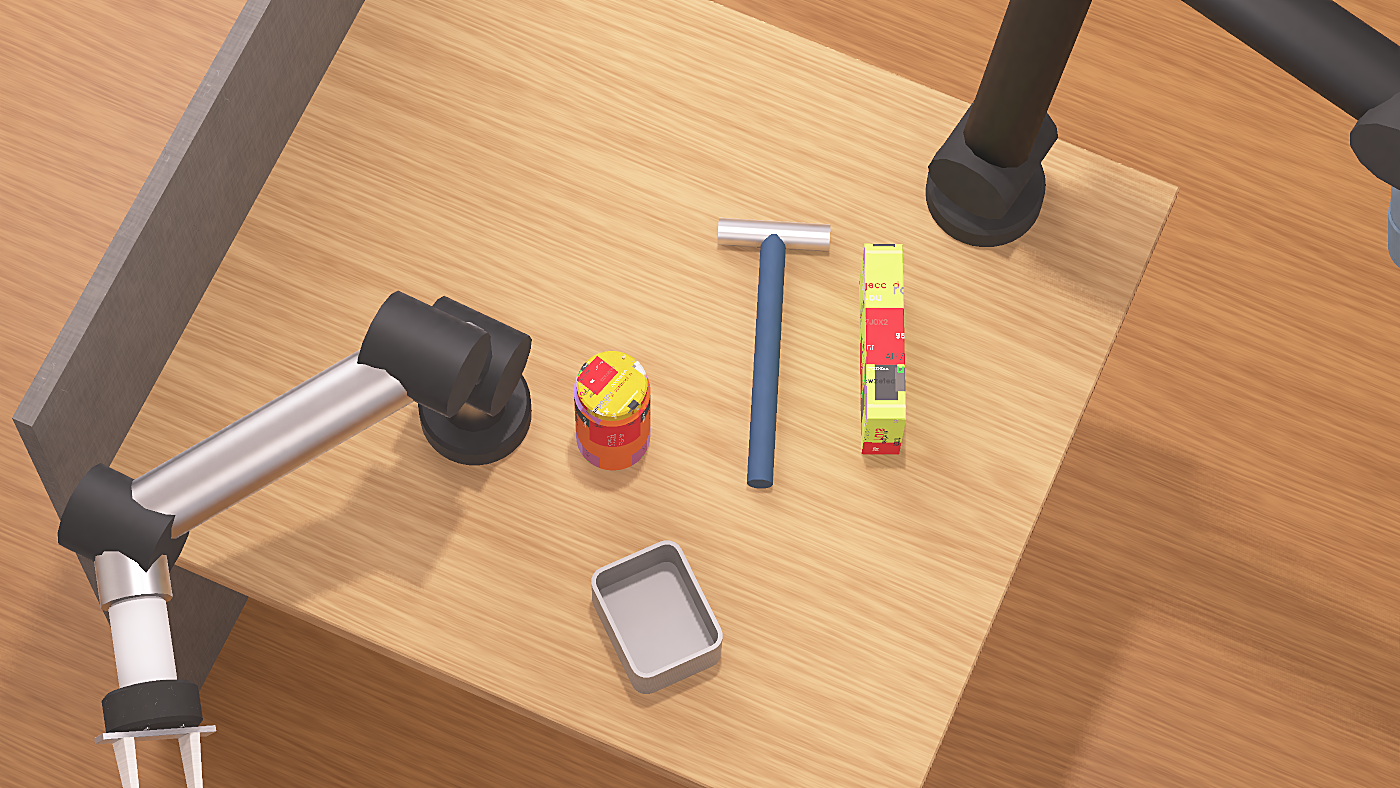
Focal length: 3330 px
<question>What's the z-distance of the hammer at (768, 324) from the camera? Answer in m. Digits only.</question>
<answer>3.24</answer>
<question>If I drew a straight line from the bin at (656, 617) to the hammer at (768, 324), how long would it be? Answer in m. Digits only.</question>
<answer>0.31</answer>
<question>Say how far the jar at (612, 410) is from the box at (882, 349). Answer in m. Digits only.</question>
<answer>0.27</answer>
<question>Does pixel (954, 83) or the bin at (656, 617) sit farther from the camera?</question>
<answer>pixel (954, 83)</answer>
